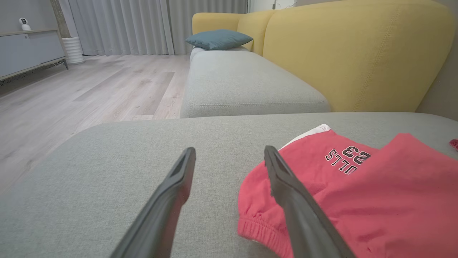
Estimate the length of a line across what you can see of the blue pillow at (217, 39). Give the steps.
Physical span ≈ 65.8 cm
Opposite edges: (185, 39), (253, 39)
Span in the image = 253 - 185 = 68 px
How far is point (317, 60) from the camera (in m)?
0.780
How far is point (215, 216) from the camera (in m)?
0.202
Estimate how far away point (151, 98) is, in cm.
149.7
